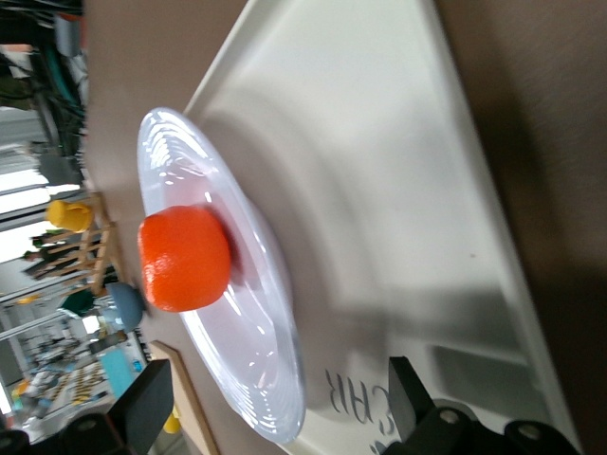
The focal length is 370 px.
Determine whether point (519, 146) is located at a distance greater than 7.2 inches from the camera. No
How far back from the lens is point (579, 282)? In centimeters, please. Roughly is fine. Around 10 centimeters
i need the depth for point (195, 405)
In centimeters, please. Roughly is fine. Around 68 centimeters
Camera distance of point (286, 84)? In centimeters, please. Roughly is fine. Around 16 centimeters
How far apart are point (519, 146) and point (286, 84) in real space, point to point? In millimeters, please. Around 103 millimeters
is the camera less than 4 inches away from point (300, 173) No
